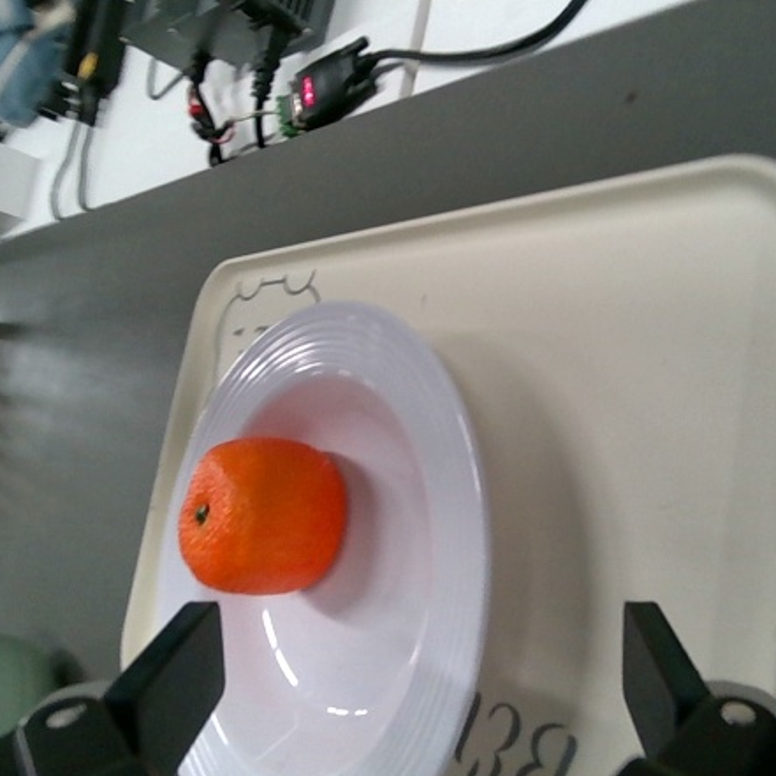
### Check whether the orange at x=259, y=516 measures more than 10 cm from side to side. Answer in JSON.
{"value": false}

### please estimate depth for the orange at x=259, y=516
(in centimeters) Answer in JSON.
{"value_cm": 27.2}

